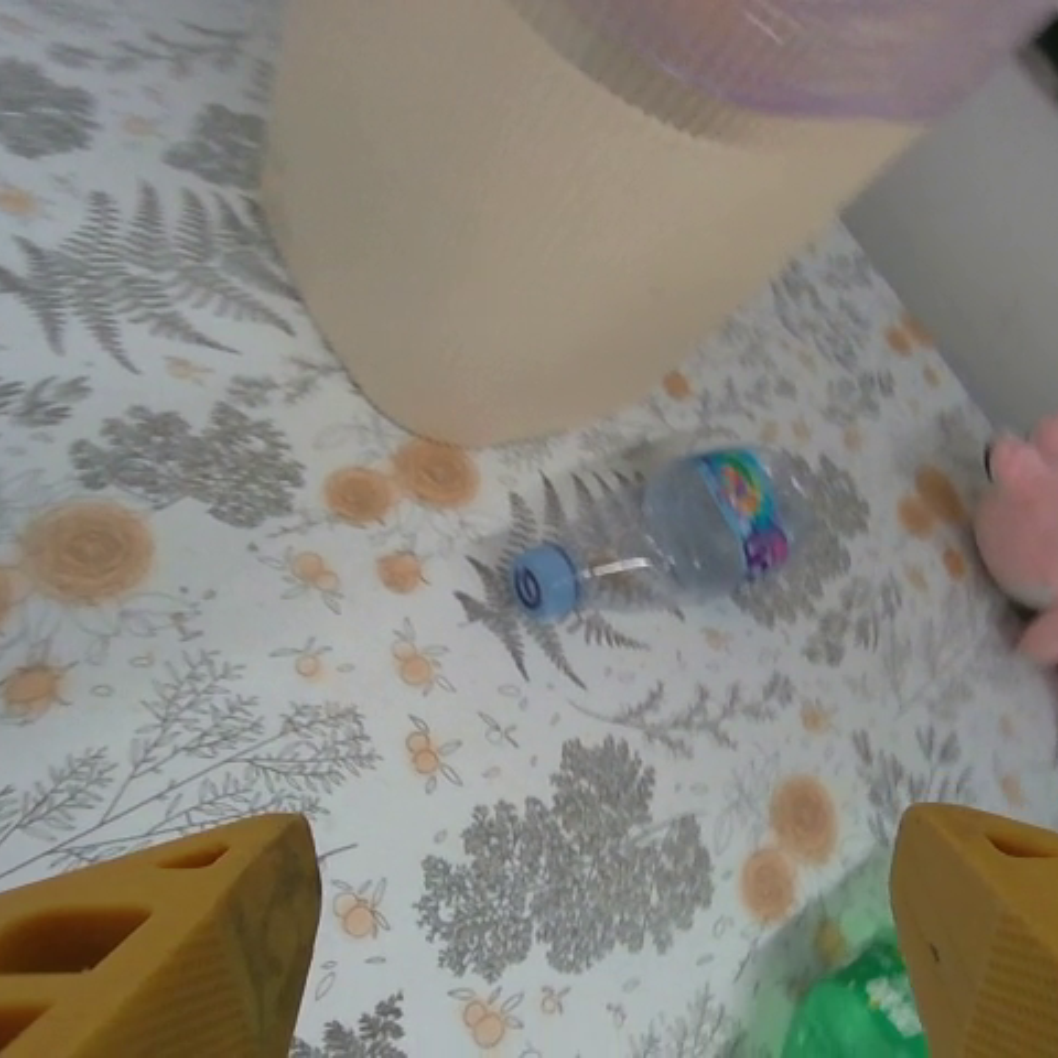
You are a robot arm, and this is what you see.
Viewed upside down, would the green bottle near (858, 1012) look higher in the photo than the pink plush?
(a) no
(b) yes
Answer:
b
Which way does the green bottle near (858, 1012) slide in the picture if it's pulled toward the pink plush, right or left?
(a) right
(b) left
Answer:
a
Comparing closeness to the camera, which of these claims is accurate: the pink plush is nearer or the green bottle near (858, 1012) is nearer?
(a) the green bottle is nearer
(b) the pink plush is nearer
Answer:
a
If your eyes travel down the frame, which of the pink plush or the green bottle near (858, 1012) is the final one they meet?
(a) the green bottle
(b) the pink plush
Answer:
a
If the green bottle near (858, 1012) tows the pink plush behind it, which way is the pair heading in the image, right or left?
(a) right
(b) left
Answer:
b
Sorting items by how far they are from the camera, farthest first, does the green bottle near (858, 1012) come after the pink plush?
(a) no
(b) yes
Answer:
b
